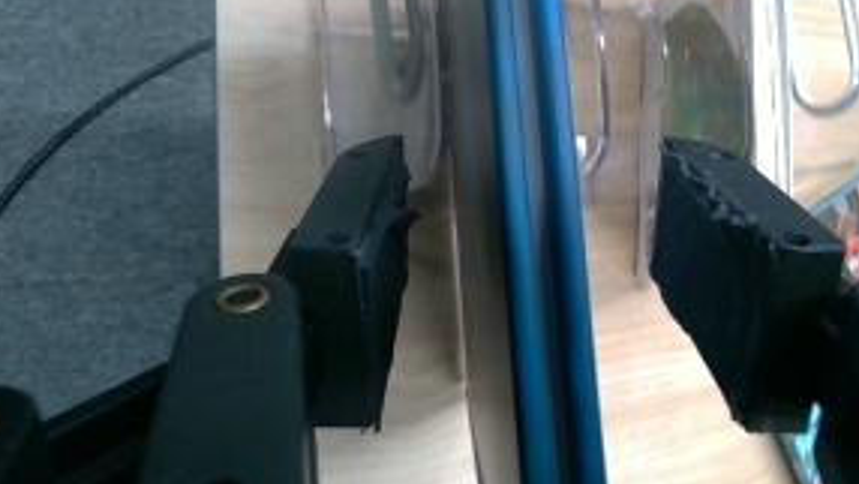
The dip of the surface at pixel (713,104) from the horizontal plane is 72 deg.
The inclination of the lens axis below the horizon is 68 deg.
